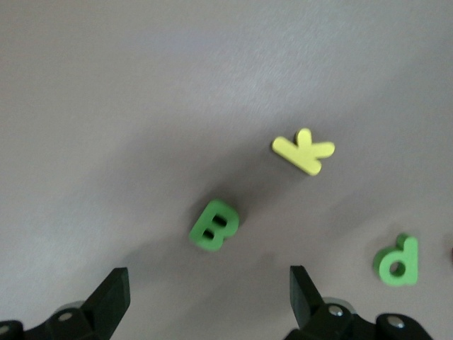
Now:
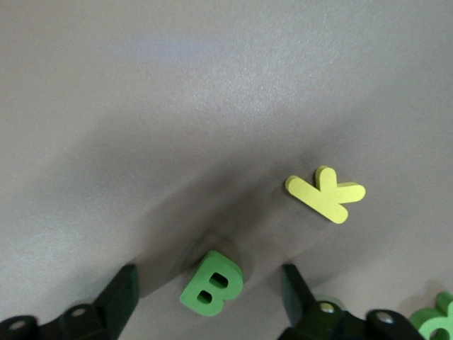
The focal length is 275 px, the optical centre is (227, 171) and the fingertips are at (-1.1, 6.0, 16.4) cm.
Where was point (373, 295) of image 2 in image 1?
[345, 238]
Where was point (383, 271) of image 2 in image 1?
[352, 216]
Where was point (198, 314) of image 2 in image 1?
[203, 250]
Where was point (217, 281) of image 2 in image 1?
[218, 221]
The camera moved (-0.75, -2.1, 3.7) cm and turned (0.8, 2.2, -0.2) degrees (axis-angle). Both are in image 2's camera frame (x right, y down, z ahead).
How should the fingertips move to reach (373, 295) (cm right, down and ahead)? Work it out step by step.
Match in image 1: (345, 238)
Lens distortion: small
With the camera's turn undone = (345, 238) rotated by (-0.8, -2.2, 0.2) degrees = (333, 241)
Shift in y = 241 - 295 = -54 px
Pixels from centre = 241 - 171 = 70 px
Depth = (focal length × move down - pixels from centre × move ahead) / shift = (275 × (-2.1) - 70 × 3.7) / (-54) = (-577.5 - 259) / (-54) = -836.5 / (-54) = 15.5 cm
Right of the camera = (x - centre x) × depth / focal length = (373 - 227) × 15.5 / 275 = 8.2 cm
Down from the camera = (y - centre y) × depth / focal length = (295 - 171) × 15.5 / 275 = 7.0 cm
Offset = (right, down, depth) - fingertips = (8.2, 7.0, 15.5) - (-1.1, 6.0, 16.4) = (9.3, 1.0, -0.9) cm
Between the fingers? no
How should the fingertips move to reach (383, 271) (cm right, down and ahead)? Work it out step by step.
Match in image 1: (352, 216)
Lens distortion: small
With the camera's turn undone = (352, 216) rotated by (-0.8, -2.2, 0.2) degrees = (340, 220)
Shift in y = 220 - 271 = -51 px
Pixels from centre = 220 - 171 = 49 px
Depth = (focal length × move down - pixels from centre × move ahead) / shift = (275 × (-2.1) - 49 × 3.7) / (-51) = (-577.5 - 181.3) / (-51) = -758.8 / (-51) = 14.9 cm
Right of the camera = (x - centre x) × depth / focal length = (383 - 227) × 14.9 / 275 = 8.5 cm
Down from the camera = (y - centre y) × depth / focal length = (271 - 171) × 14.9 / 275 = 5.4 cm
Offset = (right, down, depth) - fingertips = (8.5, 5.4, 14.9) - (-1.1, 6.0, 16.4) = (9.6, -0.6, -1.5) cm
Between the fingers? no
